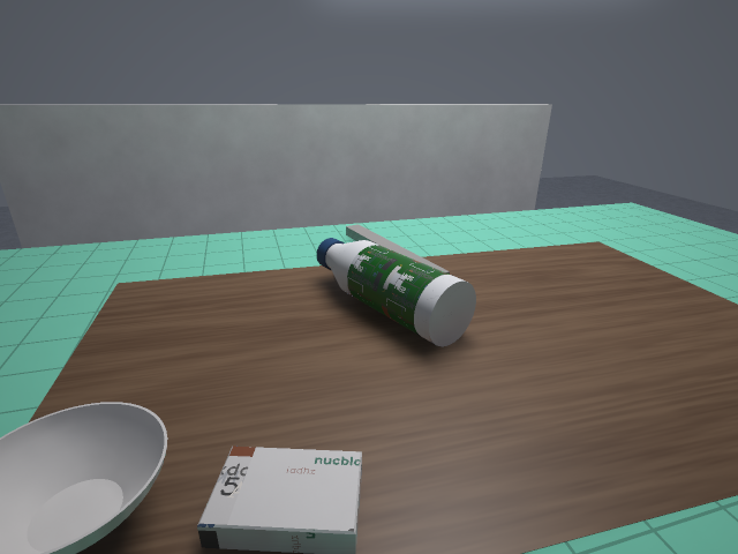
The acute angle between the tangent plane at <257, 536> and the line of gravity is 0°.
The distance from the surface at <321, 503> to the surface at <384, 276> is 18cm.
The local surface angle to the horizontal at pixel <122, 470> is 41°.
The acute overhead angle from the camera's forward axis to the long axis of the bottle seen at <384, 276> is 39°.
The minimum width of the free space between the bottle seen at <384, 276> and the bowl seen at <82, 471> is 17cm.
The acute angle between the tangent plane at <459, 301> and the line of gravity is 0°.
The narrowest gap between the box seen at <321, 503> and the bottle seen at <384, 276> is 11cm.
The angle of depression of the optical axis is 24°.
